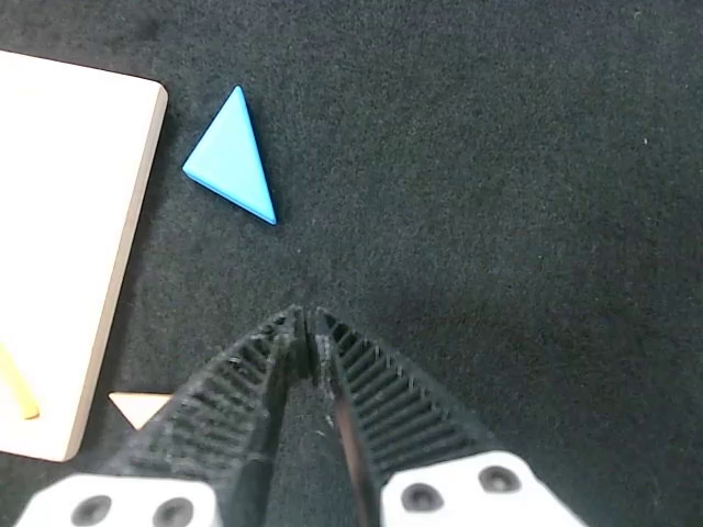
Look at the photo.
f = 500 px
* **Euclidean distance pixel [85, 97] to the blue triangle at [233, 159] (mm):** 53
* **pixel [383, 427] to pixel [399, 22] straight line (mm):** 147
* **the blue triangle at [233, 159] observed depth (mm):** 160
* **pixel [444, 324] depth (from camera) (mm):** 163
